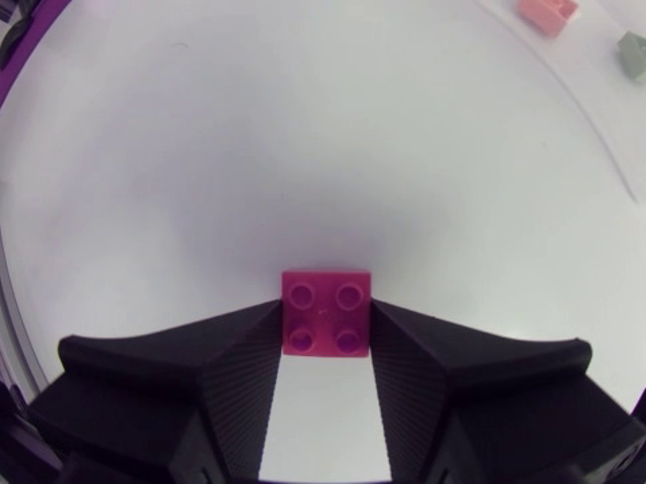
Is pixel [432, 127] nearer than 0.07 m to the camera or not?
no

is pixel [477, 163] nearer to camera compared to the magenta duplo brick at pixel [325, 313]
no

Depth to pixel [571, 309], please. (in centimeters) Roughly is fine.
approx. 12 cm

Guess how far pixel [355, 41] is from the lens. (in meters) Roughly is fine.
approx. 0.14 m

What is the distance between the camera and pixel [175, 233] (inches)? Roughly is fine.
approx. 6 in

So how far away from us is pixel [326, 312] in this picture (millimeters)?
approx. 106 mm

